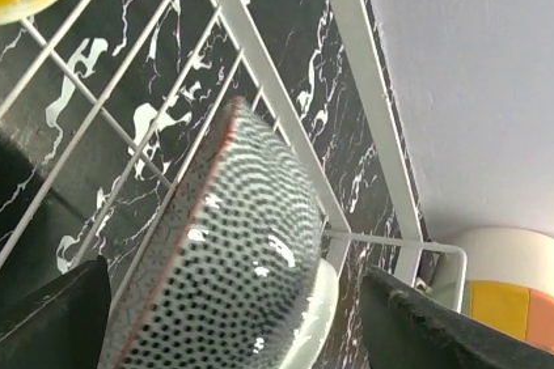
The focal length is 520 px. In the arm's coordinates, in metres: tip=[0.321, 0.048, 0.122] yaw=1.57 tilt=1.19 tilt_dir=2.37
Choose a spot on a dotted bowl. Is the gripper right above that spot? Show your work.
Dotted bowl: pixel (221, 308)
Spot straight below the gripper: (0, 235)
Gap right in the image ≈ -0.030 m (as if seen from straight overhead; perspective puts the point's pixel right of the landing spot)
Gap up in the image ≈ 0.002 m
Image right, in the arm's axes = (cos(yaw), sin(yaw)) = (cos(1.57), sin(1.57)) = (0.001, 1.000)
Image up, in the arm's axes = (-sin(yaw), cos(yaw)) = (-1.000, 0.001)
Move = gap right * image right + gap up * image up = -0.030 * (0.001, 1.000) + 0.002 * (-1.000, 0.001) = (-0.002, -0.030) m
Target = tip + move = (0.321, 0.048) + (-0.002, -0.030) = (0.319, 0.018) m
Length of the move = sqrt((-0.002)^2 + (-0.030)^2) = 0.030 m
Lined up (within 0.02 m)? 0.030 >= 0.02, so no
